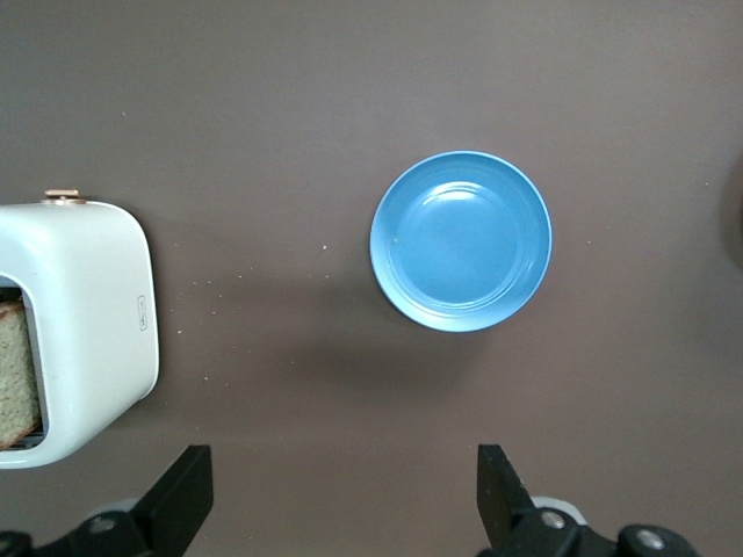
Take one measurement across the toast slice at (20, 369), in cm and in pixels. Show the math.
True size ~ 11.5 cm
Opposite edges: (20, 297), (20, 439)
Size in the image = 439 - 297 = 142 px
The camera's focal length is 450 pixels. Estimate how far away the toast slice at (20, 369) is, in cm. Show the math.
Depth = focal length * true size / size in the image = 450 * 11.5 / 142 = 36.4 cm
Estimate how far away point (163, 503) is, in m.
0.115
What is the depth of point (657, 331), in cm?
53.9
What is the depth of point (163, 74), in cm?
47.6
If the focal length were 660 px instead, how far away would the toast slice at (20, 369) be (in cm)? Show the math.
Depth = focal length * true size / size in the image = 660 * 11.5 / 142 = 53.5 cm
